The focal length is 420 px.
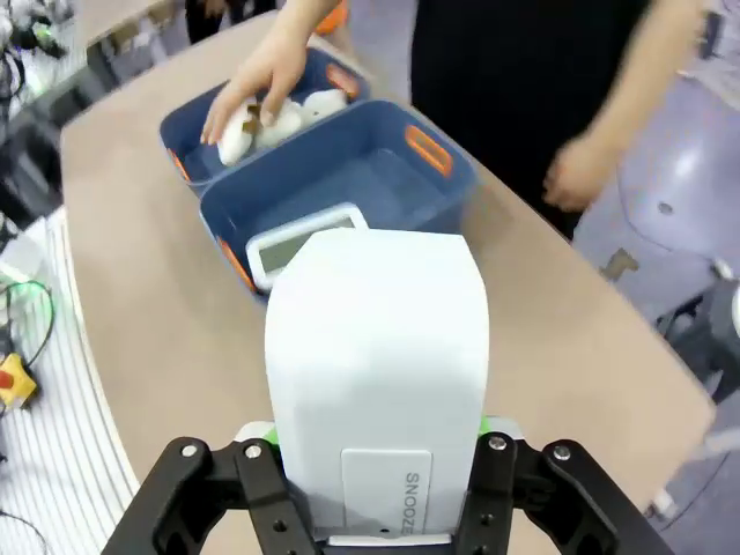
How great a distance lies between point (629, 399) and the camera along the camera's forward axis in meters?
0.39

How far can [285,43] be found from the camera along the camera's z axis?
0.47 metres

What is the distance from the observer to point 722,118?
5.169 ft

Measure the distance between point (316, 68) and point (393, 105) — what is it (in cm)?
20.3

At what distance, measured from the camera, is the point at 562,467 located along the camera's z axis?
9.3 centimetres

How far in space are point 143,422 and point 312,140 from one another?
39.9 cm

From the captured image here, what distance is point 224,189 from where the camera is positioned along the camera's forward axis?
46.7cm

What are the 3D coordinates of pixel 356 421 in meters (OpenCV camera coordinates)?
(-0.004, 0.029, 0.086)

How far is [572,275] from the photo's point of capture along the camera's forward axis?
18.58 inches

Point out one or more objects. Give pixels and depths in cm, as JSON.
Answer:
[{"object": "basket", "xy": [445, 172], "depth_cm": 49.3}]

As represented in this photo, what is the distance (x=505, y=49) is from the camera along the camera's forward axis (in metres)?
0.47

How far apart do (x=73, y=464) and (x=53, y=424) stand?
9.4 centimetres

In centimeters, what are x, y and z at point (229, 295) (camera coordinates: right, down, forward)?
(-18.1, 1.2, 49.9)

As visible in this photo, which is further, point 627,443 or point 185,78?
point 185,78

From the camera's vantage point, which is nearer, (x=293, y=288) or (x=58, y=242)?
(x=293, y=288)

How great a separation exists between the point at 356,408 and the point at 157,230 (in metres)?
0.59

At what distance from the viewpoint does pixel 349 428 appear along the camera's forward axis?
87 mm

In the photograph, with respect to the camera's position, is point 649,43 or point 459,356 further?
point 649,43
